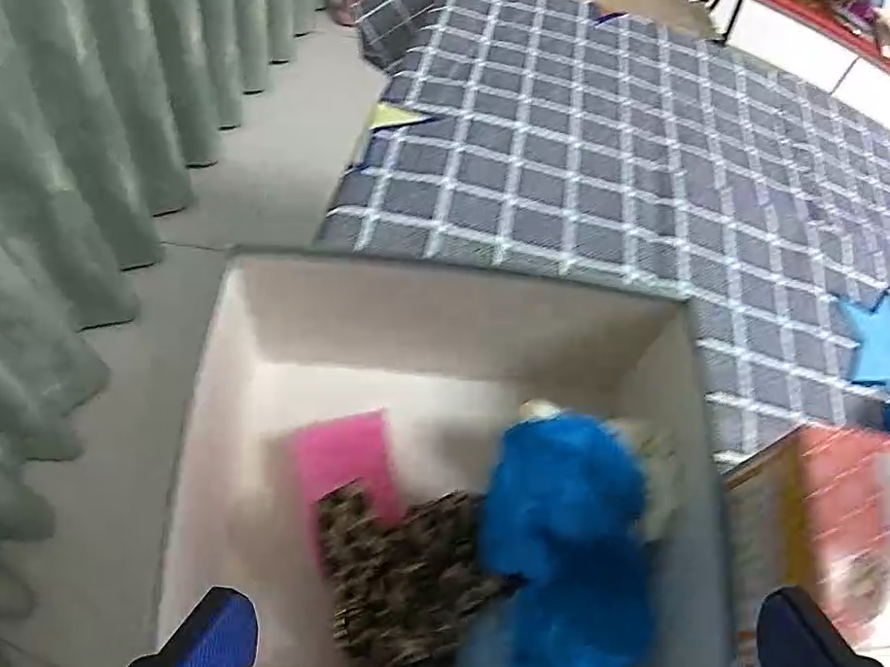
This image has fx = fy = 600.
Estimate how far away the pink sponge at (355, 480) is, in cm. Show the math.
Actual size ≈ 4.3 cm
Edges: (300, 493), (395, 472)
Size in pixels = √((395 - 300)² + (493 - 472)²) = 97 px
Distance = focal length × actual size / size in pixels = 600 × 4.3 / 97 = 26.6 cm
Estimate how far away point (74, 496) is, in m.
0.724
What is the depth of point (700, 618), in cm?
22.0
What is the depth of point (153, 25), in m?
0.632
